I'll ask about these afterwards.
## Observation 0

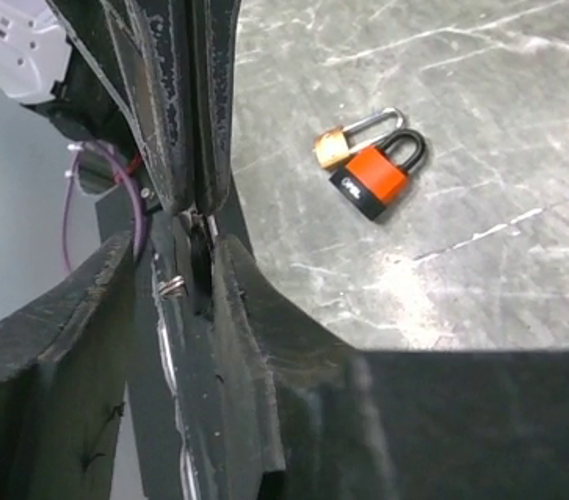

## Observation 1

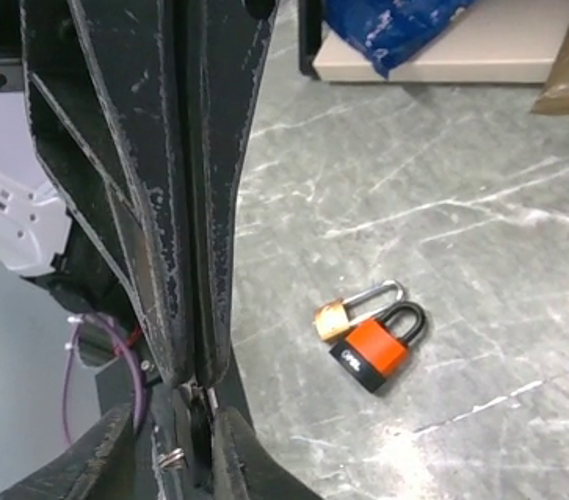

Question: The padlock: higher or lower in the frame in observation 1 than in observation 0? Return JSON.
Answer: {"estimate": "lower"}

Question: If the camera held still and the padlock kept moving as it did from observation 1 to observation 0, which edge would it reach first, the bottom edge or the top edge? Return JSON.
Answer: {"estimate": "the top edge"}

